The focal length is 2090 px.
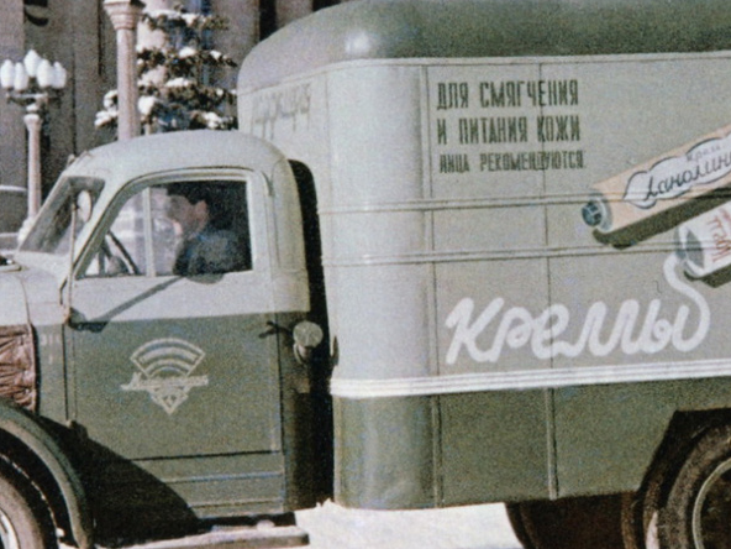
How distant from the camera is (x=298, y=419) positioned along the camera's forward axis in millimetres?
8975

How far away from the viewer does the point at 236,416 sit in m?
8.88

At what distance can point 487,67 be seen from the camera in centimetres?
894

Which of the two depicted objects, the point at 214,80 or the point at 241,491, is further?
the point at 214,80

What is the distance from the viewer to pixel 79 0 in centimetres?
6418

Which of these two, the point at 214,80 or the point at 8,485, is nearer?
the point at 8,485

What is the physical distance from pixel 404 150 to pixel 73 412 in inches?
69.4

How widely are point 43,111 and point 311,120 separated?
166ft

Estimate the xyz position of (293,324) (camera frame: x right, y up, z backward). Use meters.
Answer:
(-0.31, -0.21, -8.97)

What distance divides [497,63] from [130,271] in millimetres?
1802

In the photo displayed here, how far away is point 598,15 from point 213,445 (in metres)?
2.50

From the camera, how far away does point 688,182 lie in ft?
29.9

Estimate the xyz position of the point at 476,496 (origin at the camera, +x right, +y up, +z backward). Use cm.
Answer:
(47, -94, -891)

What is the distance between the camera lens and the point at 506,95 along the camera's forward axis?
8946mm

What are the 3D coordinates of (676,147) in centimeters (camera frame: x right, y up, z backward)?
(136, 55, -911)

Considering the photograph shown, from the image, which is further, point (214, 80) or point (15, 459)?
point (214, 80)

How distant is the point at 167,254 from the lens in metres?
8.91

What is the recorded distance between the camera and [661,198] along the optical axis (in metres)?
9.09

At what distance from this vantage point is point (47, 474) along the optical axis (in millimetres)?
8711

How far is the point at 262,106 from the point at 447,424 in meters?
1.97

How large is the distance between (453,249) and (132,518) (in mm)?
1764
